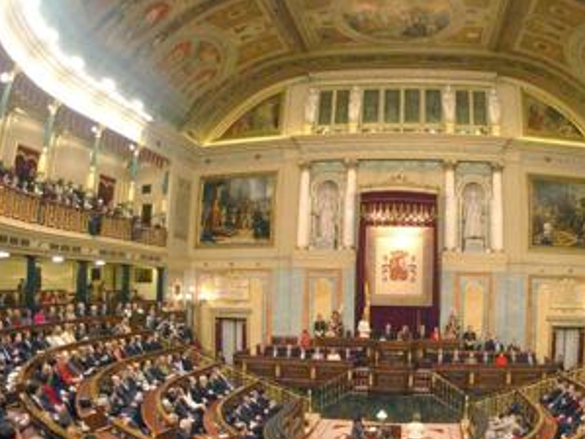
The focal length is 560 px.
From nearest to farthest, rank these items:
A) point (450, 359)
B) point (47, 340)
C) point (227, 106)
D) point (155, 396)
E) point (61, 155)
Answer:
point (155, 396)
point (47, 340)
point (450, 359)
point (61, 155)
point (227, 106)

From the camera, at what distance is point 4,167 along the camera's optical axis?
54.1 feet

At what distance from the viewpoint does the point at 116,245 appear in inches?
768

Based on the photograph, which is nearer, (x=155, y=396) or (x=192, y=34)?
(x=155, y=396)

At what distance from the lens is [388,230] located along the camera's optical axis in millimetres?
21916

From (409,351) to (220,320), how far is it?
889 centimetres

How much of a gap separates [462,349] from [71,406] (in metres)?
12.2

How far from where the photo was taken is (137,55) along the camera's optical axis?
65.1 feet

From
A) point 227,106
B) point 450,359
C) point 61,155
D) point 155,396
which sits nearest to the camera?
point 155,396

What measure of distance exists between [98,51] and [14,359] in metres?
10.4

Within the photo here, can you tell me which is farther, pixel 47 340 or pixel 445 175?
pixel 445 175

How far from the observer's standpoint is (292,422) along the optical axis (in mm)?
12377

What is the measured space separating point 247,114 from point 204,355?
10618mm

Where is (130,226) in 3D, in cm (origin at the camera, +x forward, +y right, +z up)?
(2032, -545, -28)

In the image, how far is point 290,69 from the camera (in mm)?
23791

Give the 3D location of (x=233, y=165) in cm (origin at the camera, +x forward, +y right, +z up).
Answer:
(2405, -231, 219)

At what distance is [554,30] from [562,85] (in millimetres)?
3204

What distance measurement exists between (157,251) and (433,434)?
12.9m

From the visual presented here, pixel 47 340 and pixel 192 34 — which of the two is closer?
pixel 47 340

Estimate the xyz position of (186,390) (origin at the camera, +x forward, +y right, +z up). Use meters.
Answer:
(12.65, -2.27, -3.79)

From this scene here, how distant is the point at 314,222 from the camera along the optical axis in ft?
74.4

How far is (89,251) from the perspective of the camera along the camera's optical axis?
59.7 feet

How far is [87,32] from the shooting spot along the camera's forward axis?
1756 centimetres
